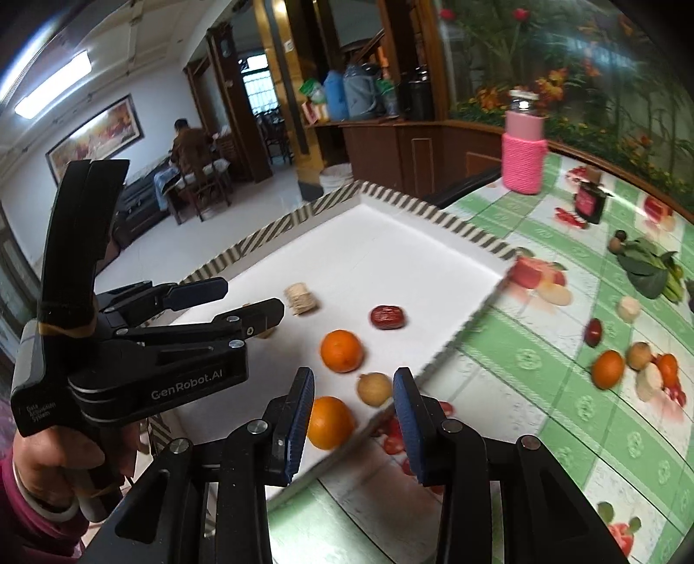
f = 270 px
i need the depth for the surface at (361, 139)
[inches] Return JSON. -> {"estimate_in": 52.9}
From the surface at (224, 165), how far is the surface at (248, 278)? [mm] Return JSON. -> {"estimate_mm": 3103}
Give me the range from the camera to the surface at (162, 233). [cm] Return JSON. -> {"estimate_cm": 282.5}
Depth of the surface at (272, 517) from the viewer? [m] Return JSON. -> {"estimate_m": 0.131}
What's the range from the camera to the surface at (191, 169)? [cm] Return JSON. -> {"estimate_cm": 229.4}
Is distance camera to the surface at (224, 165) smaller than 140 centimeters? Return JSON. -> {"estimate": false}
